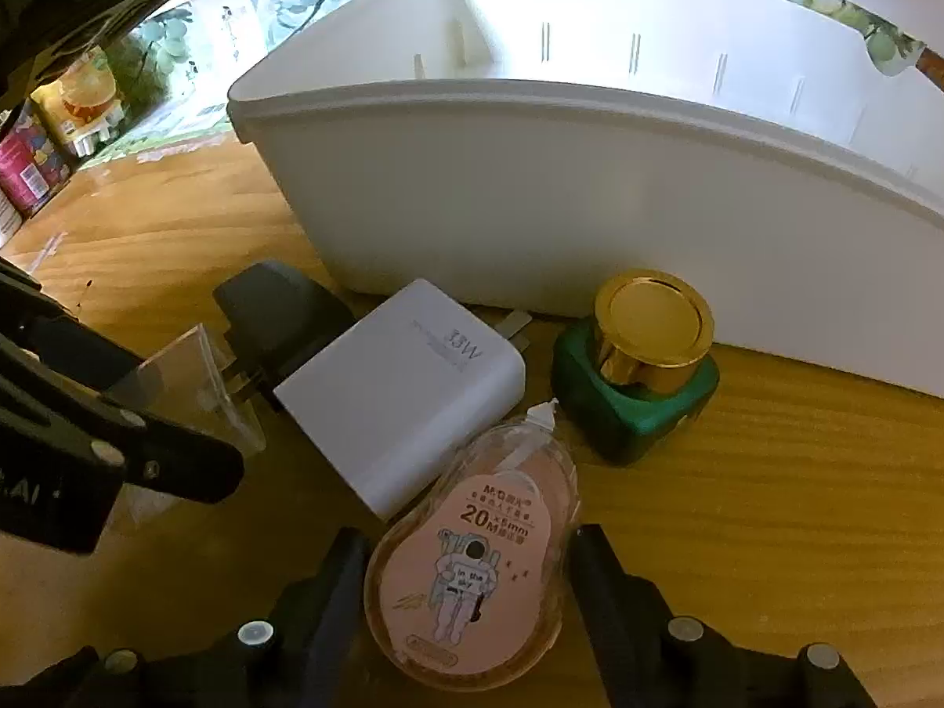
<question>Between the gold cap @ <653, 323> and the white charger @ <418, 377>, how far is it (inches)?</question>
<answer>About 2.4 in, straight-line.</answer>
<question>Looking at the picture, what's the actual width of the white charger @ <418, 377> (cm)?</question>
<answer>Best guess: 5.5 cm.</answer>
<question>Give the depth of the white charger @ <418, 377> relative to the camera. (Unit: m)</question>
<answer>Maybe 0.126 m.</answer>
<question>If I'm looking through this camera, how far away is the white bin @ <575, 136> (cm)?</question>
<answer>Looks like 9.2 cm.</answer>
